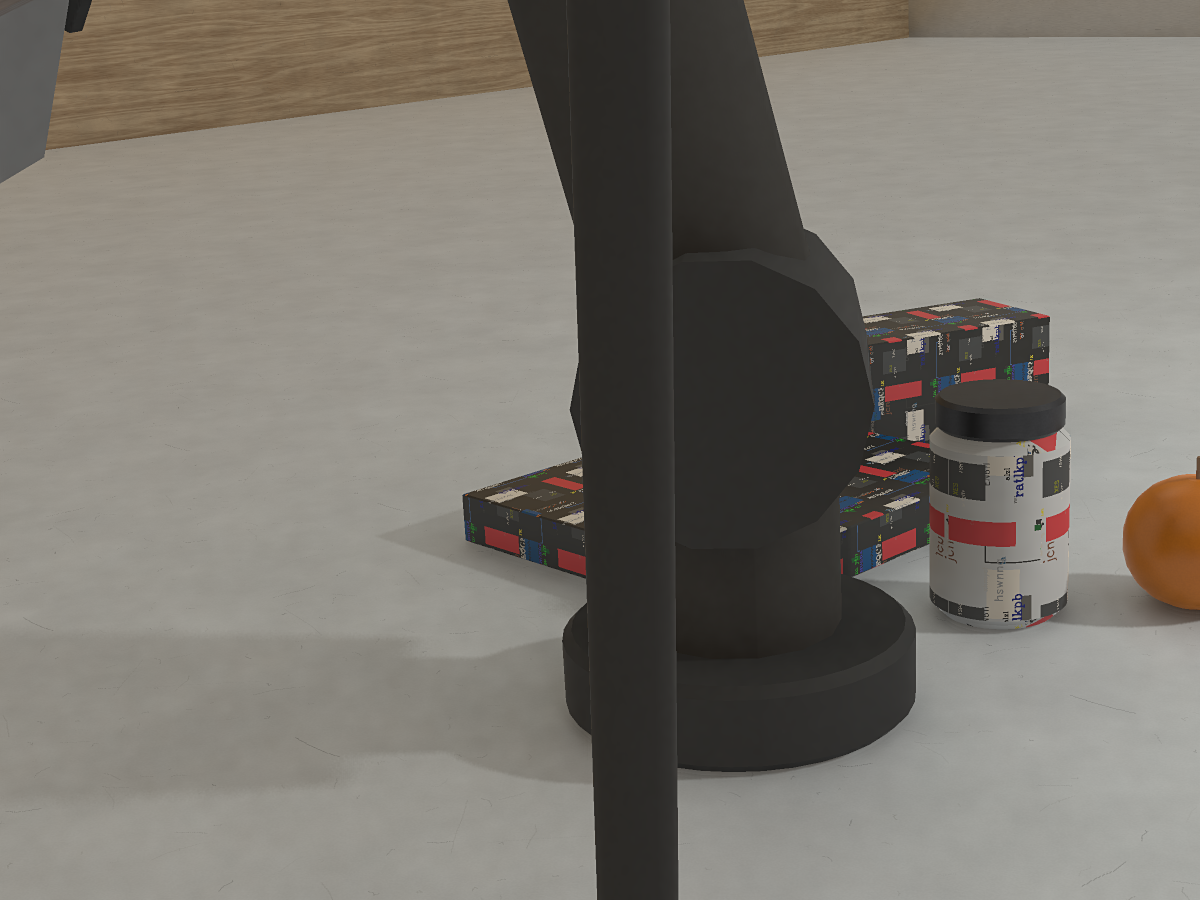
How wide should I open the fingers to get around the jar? 2.4 in
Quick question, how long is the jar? 4.4 in
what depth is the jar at 30.4 in
